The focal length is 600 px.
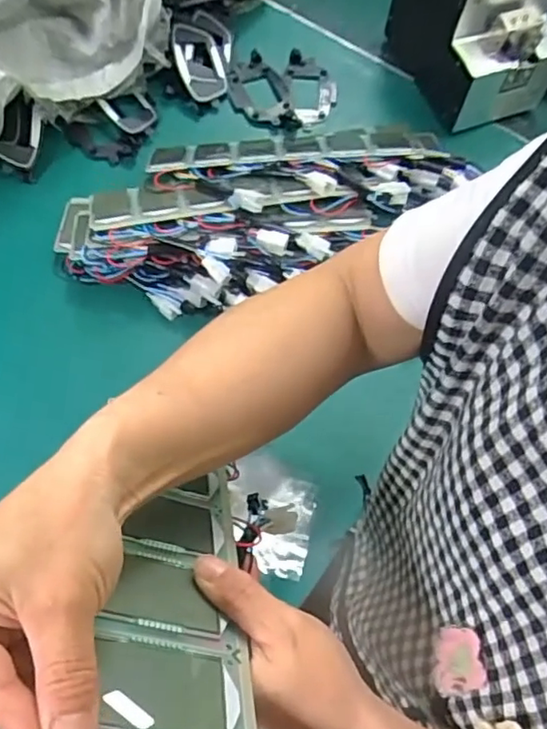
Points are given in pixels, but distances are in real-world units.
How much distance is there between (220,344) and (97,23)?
0.591 metres

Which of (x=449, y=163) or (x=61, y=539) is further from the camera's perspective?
(x=449, y=163)

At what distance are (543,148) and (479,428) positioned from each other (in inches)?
4.84

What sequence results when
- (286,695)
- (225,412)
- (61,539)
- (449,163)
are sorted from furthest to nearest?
(449,163) > (225,412) > (286,695) > (61,539)

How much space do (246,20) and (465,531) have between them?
2.542ft

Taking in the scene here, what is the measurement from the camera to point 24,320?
2.135 feet

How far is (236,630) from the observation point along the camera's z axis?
262mm

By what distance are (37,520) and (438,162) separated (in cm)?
63.8

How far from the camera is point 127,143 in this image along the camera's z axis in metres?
0.757

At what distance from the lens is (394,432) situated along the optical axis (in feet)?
1.967

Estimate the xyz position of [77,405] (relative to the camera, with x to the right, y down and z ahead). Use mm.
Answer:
(-207, 45, 618)

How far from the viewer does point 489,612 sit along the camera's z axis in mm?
287

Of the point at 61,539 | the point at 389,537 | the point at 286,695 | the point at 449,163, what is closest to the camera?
the point at 61,539

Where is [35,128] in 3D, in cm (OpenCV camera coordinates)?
(-27.7, -26.8, 71.6)

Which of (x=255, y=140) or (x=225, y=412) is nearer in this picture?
(x=225, y=412)

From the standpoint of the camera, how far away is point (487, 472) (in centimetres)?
28.4

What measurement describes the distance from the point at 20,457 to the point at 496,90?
2.201 ft

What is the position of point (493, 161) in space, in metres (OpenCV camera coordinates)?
(0.272, -0.248, 0.819)

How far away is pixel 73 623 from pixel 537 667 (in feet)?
0.649

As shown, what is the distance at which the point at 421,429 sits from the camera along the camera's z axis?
1.183 feet

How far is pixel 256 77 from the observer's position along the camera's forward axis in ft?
2.678

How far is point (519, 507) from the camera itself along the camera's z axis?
26.9cm
